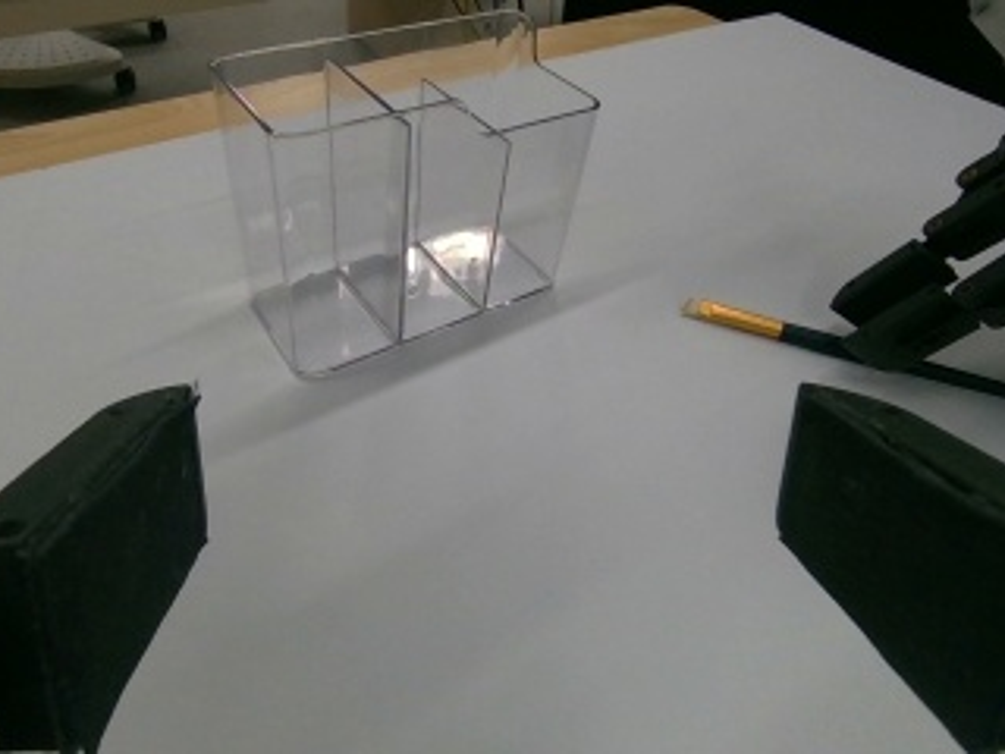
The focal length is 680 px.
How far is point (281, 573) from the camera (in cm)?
20.9
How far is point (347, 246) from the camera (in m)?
0.23
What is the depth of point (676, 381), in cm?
27.4
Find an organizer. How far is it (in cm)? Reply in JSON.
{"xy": [409, 133], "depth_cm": 20.5}
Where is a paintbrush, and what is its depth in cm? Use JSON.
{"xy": [705, 309], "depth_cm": 30.1}
